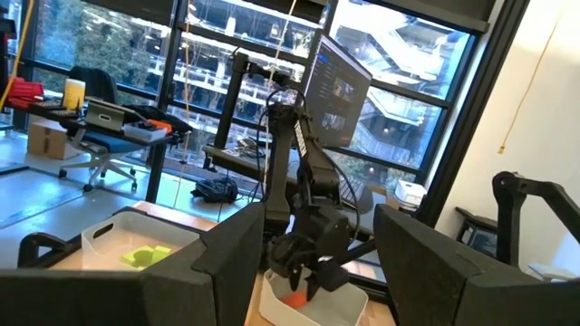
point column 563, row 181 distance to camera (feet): 9.1
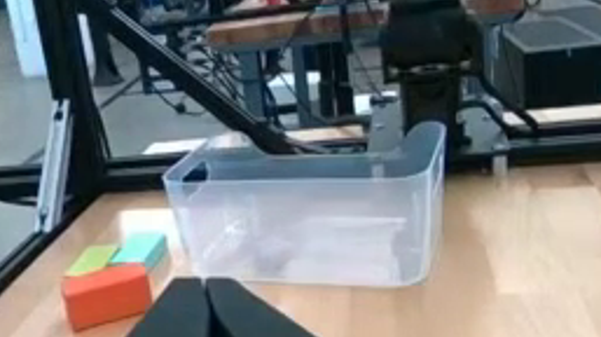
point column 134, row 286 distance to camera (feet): 1.7
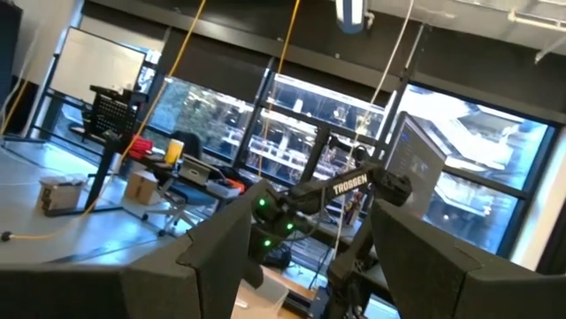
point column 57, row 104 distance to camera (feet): 13.4
